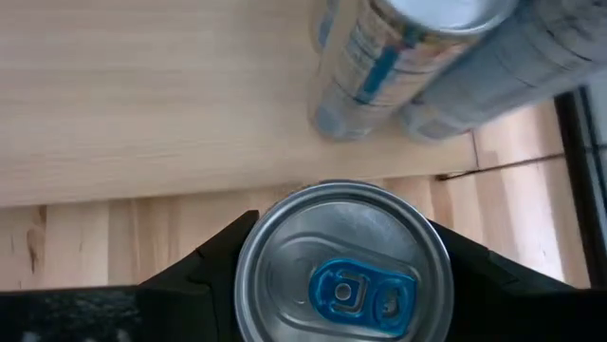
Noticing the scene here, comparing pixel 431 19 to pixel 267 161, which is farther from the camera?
pixel 267 161

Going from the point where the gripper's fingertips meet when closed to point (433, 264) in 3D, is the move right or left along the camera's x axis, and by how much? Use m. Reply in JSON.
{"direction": "right", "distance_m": 0.022}

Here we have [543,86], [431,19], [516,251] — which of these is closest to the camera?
[431,19]

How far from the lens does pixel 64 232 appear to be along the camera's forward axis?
228 millimetres

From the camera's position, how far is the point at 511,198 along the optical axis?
0.920ft

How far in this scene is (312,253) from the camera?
0.260 feet

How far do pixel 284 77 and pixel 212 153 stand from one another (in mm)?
76

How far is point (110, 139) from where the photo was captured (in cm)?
20.3

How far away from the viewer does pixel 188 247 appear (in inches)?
9.37

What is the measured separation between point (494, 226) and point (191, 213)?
0.263 m

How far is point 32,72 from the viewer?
0.667 ft

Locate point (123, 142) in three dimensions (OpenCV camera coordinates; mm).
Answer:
(-124, -19, 204)

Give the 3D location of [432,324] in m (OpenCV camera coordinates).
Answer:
(0.030, 0.038, 0.075)

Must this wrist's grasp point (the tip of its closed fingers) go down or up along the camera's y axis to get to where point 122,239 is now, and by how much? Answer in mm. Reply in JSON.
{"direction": "down", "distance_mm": 34}

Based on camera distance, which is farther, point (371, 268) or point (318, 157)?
point (318, 157)

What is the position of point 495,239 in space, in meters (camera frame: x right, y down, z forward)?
(0.167, 0.062, 0.272)

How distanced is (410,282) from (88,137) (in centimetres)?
21.8

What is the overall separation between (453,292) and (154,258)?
0.224 metres

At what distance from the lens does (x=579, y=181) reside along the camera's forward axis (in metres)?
0.284

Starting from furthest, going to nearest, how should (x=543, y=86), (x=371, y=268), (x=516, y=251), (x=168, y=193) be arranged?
(x=516, y=251)
(x=168, y=193)
(x=543, y=86)
(x=371, y=268)

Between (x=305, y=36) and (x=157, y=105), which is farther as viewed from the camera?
(x=305, y=36)

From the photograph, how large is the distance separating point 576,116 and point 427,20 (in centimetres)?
28.1

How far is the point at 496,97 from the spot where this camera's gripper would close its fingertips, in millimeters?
103

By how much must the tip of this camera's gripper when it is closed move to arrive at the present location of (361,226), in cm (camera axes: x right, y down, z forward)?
(0.3, -0.4, -2.8)

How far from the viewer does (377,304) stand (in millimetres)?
76

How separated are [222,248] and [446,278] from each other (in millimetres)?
56

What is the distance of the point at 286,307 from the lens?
0.251ft
